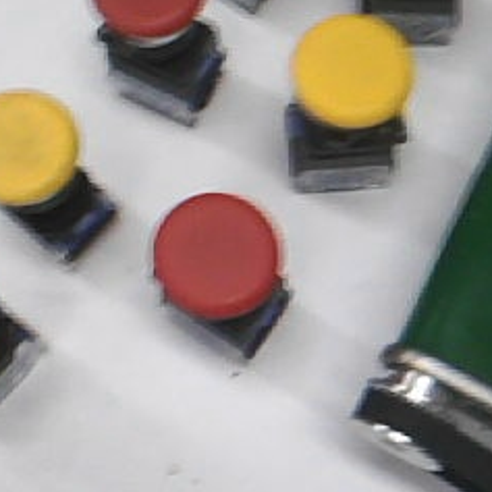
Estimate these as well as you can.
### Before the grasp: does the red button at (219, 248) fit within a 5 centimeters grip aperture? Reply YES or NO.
YES

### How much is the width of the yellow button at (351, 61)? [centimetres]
3.6 centimeters

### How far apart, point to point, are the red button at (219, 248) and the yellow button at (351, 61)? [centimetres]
7.2 centimeters

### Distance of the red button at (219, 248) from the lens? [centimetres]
29.2 centimeters

